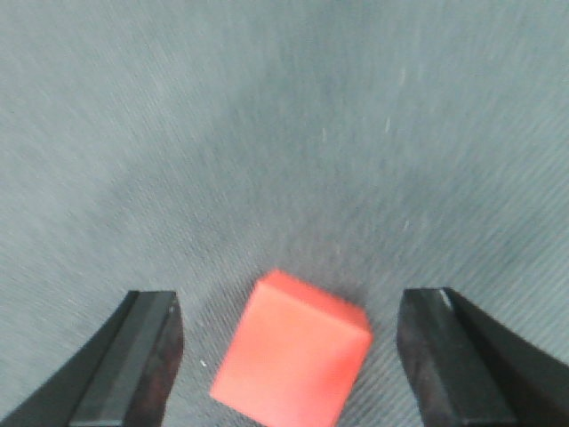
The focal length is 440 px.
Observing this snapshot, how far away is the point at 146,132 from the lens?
155 millimetres

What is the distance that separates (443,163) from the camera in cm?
14.4

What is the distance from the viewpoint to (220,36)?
0.154 m

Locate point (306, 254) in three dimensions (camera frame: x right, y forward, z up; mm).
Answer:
(7, 144, -19)

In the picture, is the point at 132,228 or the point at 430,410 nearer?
the point at 430,410

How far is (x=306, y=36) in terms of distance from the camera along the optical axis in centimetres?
15.1

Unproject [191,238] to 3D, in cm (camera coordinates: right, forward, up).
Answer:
(-3.1, 14.9, -1.4)

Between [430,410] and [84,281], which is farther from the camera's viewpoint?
[84,281]

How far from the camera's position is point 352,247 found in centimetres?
14.3

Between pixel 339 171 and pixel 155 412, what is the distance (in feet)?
0.294

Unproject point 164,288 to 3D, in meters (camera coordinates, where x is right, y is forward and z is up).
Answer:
(-0.042, 0.156, -0.032)

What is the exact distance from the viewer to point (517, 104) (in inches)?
5.63

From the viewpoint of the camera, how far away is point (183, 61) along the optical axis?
0.155m

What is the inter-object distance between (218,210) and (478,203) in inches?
3.33

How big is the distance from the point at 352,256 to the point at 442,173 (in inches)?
1.56

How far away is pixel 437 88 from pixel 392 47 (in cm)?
2.0

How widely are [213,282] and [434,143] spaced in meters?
0.086

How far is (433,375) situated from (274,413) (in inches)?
2.02

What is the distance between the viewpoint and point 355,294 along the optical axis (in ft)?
0.465

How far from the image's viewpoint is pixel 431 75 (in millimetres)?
147
